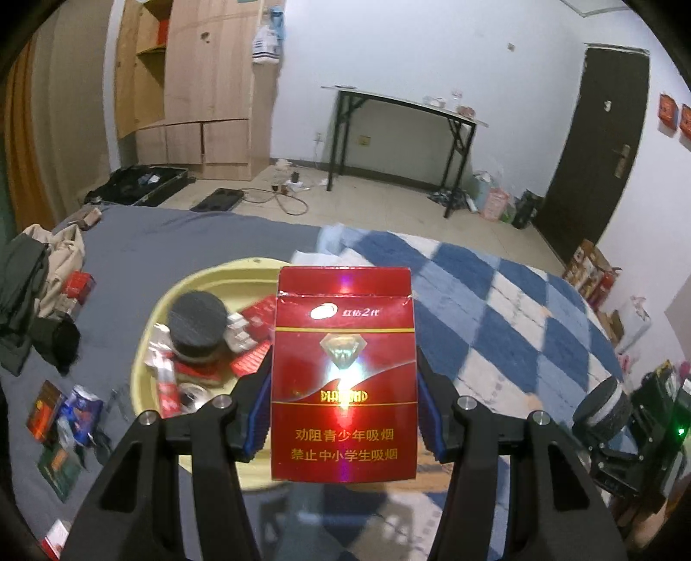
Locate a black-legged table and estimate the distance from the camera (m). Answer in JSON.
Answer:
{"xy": [401, 100], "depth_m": 1.259}

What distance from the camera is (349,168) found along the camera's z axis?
2.02 meters

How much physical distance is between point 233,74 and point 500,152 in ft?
6.90

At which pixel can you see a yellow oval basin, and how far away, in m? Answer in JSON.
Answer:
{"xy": [207, 276], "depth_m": 0.333}

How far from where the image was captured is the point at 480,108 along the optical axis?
153.2 cm

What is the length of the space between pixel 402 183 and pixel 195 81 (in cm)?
180.0

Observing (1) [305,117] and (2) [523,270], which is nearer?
(2) [523,270]

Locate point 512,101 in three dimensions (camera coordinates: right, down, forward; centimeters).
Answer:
(136.6, -145.6, 141.5)

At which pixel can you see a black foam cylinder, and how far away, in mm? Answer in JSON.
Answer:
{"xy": [198, 325], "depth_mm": 229}

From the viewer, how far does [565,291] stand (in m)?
0.44

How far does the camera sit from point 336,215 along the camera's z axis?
4.966ft

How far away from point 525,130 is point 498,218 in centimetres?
85.4

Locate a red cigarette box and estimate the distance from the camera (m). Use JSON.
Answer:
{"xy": [343, 370], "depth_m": 0.097}

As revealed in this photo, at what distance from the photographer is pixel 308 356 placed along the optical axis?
9.8 centimetres

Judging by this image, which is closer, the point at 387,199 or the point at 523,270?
the point at 523,270

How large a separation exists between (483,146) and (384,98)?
102.7cm

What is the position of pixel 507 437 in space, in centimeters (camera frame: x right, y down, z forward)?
(5.2, 4.9, 6.1)

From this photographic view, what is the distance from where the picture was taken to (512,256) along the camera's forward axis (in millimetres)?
1559

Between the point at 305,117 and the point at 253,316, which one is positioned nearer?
the point at 253,316

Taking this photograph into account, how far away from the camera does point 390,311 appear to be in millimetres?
107

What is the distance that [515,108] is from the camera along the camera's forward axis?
144.8cm
